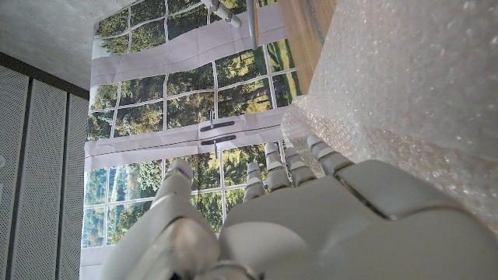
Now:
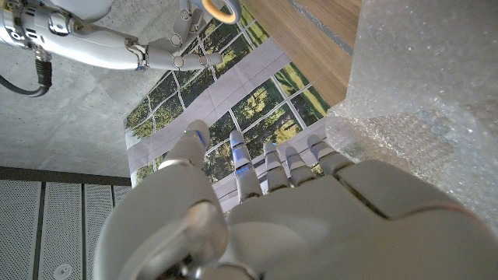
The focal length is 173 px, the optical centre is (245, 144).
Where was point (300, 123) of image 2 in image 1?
[273, 102]
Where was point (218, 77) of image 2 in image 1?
[212, 21]
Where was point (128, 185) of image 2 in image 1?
[85, 98]
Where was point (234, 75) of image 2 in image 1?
[228, 27]
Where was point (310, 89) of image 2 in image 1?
[292, 73]
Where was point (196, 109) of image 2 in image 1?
[179, 46]
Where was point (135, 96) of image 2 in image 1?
[114, 1]
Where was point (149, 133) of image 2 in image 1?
[122, 51]
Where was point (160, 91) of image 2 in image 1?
[145, 9]
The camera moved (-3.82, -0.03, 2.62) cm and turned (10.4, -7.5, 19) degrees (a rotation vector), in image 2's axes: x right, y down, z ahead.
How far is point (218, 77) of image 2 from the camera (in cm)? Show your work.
In image 1: (212, 21)
Lens distortion: small, but non-square pixels can throw off triangulation
Depth by eye ~ 75.5 cm
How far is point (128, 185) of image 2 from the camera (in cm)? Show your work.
In image 1: (85, 98)
Lens distortion: small
Without the rotation = (85, 98) rotated by (-10.4, 7.5, -19) degrees = (122, 178)
Disparity in y = 178 - 185 = -7 px, too small to triangulate
Depth by eye ~ 154.5 cm
